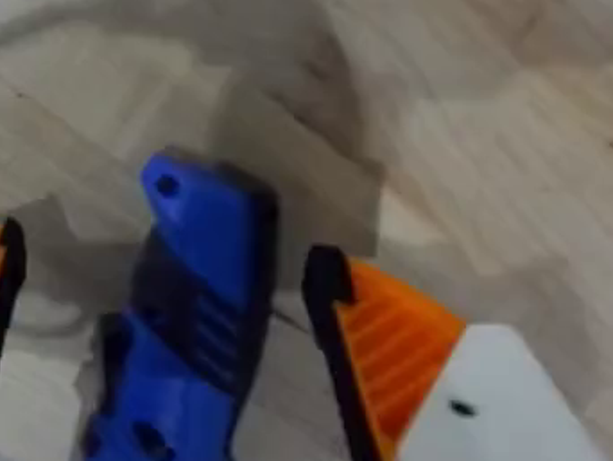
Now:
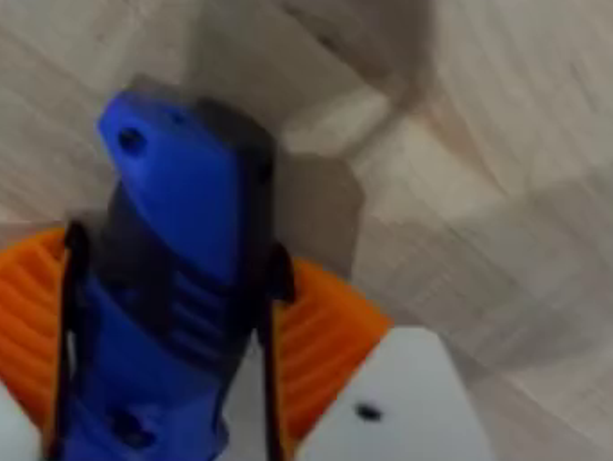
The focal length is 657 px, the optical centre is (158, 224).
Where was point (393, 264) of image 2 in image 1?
hidden
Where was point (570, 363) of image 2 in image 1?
hidden
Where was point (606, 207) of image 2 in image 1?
[545, 252]
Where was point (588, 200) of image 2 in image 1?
[529, 246]
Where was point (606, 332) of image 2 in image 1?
[565, 369]
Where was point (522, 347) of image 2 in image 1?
hidden
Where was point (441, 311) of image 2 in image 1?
hidden
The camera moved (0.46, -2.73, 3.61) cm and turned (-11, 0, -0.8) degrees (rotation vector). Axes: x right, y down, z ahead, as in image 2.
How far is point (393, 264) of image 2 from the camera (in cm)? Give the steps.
Match in image 1: hidden, so can't triangulate
Depth by eye ≈ 20.2 cm
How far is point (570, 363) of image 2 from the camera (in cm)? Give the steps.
Match in image 1: hidden, so can't triangulate
Depth by eye ≈ 22.2 cm
